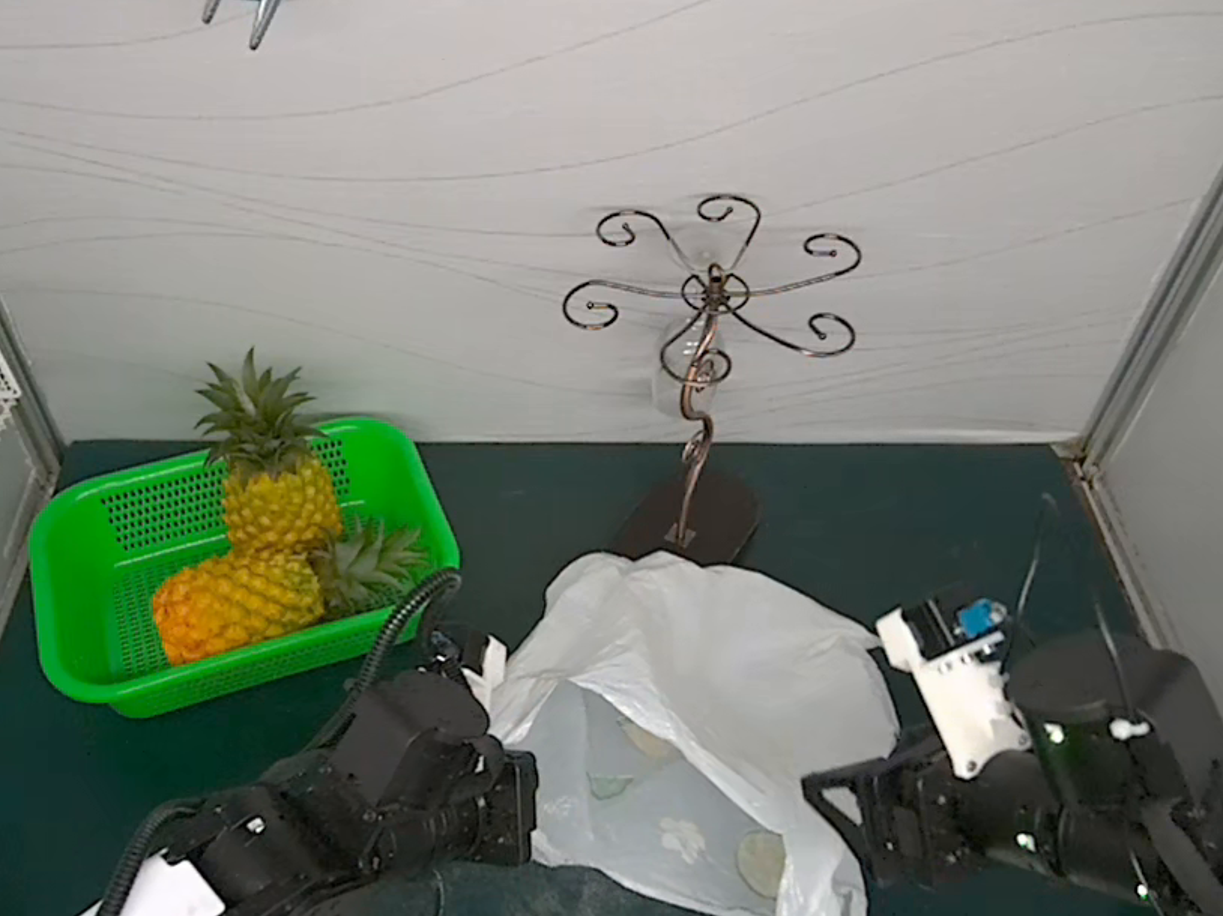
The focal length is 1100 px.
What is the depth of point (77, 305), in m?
1.11
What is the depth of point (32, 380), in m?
1.17
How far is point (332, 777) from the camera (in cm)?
57.5
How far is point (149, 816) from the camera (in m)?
0.53
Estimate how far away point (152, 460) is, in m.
1.09
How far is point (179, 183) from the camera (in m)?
1.01
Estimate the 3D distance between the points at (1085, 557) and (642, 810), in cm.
59.0
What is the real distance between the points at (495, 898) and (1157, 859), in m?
0.55
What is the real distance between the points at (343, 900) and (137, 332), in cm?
77.9
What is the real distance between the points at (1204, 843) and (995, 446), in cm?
92.9
